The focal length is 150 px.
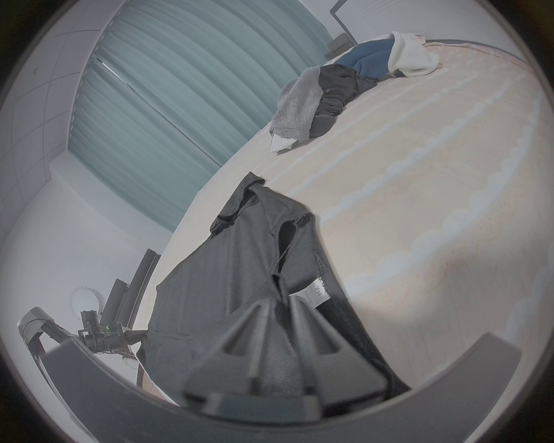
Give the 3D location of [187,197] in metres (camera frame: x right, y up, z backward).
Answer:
(-1.239, 0.344, -1.869)

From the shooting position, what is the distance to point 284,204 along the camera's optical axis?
187 millimetres

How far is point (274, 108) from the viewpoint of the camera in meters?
1.212

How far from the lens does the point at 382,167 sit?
130 mm

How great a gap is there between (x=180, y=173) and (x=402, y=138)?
2091 mm

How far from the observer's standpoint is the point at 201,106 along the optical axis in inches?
45.54

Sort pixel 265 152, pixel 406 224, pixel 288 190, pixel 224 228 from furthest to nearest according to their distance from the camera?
pixel 265 152 > pixel 224 228 > pixel 288 190 > pixel 406 224

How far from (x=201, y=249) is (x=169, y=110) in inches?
69.14

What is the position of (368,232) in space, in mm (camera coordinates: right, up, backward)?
(73, -9, -108)

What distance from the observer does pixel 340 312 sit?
0.281 ft

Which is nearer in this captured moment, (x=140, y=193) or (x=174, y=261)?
(x=174, y=261)

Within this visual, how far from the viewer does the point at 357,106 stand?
0.791 feet

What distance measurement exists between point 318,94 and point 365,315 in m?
0.378

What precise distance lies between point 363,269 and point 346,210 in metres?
0.059

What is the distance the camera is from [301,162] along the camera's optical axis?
9.87 inches

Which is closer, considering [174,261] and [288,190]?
[288,190]

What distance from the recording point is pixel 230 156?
1.518 meters

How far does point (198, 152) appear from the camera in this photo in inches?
57.84

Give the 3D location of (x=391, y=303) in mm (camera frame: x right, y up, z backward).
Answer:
(69, -49, -70)

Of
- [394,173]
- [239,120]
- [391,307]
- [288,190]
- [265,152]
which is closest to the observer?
[391,307]

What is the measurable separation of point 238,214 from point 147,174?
2209 mm

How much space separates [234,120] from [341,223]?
1.598 m

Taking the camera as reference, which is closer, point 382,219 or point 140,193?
point 382,219
